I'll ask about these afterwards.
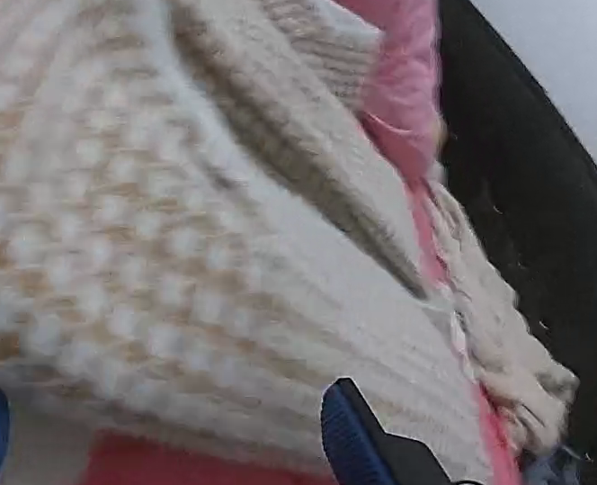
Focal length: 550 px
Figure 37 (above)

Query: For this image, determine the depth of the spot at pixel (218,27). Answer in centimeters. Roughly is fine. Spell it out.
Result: twenty-five centimetres
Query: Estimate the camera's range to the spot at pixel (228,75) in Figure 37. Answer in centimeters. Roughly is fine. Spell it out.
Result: twenty-six centimetres
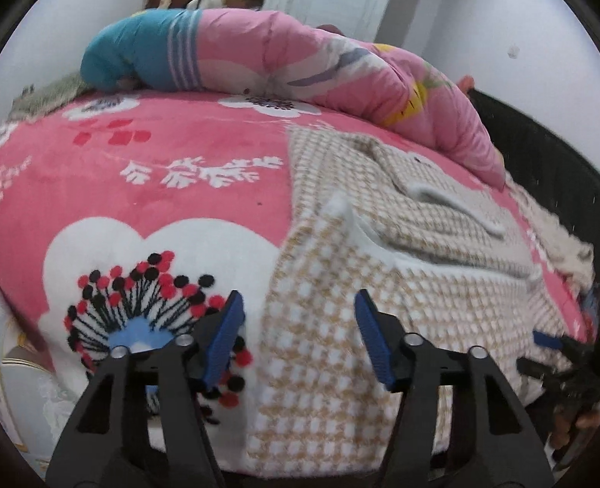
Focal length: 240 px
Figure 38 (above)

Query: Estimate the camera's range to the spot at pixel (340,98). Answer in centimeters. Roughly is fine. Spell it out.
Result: fifty-four centimetres
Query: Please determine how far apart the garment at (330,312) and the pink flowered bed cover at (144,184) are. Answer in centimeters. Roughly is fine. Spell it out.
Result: twenty centimetres
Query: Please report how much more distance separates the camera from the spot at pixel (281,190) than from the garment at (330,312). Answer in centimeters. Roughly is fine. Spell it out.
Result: nine centimetres
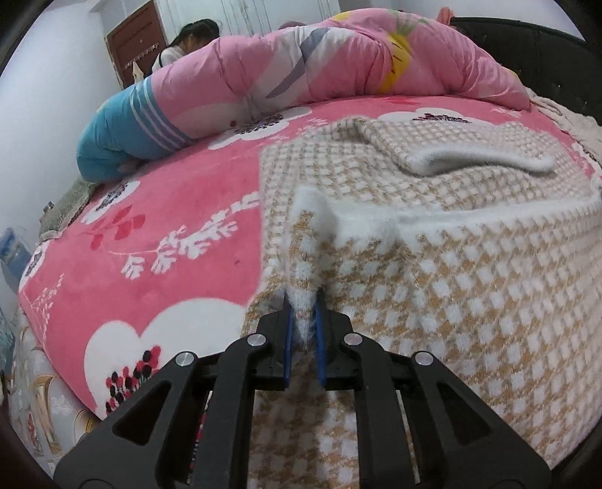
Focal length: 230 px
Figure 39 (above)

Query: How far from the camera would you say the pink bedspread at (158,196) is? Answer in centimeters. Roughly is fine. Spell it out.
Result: thirty-three centimetres
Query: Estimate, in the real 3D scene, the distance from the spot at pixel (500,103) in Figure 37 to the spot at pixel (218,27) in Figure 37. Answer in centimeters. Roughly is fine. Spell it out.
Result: one hundred twenty-three centimetres
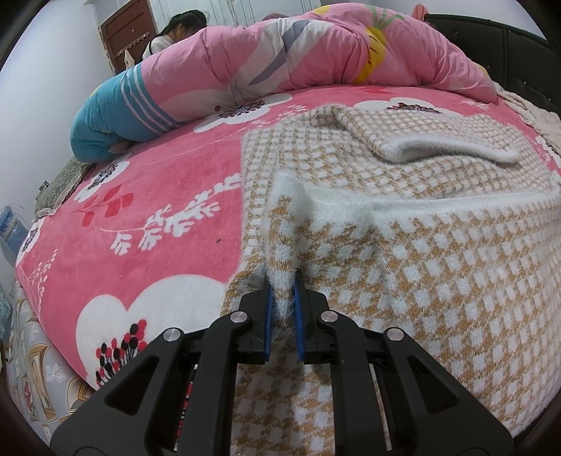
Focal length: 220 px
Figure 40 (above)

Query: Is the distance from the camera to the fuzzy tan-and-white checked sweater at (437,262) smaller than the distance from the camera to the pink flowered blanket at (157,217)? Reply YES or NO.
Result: YES
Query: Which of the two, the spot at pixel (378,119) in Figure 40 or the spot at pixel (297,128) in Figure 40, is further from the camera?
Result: the spot at pixel (297,128) in Figure 40
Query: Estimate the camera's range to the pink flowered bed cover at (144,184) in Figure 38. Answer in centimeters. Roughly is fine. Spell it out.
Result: nineteen centimetres
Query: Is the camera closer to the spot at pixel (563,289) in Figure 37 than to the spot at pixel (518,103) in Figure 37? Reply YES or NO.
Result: YES
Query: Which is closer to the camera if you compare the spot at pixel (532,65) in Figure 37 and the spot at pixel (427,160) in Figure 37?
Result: the spot at pixel (427,160) in Figure 37
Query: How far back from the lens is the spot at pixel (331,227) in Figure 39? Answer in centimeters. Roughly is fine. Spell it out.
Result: thirteen centimetres
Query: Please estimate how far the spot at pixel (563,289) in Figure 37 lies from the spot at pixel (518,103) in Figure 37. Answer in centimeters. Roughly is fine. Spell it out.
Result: fifty centimetres
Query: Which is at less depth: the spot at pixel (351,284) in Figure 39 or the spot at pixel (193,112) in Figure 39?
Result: the spot at pixel (351,284) in Figure 39
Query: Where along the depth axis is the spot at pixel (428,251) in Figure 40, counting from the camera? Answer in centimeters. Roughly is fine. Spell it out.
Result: ten centimetres
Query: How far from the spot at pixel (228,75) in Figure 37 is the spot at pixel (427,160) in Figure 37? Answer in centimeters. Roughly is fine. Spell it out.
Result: seventy-six centimetres
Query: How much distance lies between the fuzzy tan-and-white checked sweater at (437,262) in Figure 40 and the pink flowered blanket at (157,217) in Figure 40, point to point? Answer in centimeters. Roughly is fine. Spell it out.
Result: twenty-seven centimetres
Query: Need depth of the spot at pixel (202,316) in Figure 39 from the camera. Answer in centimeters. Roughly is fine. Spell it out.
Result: fifteen centimetres
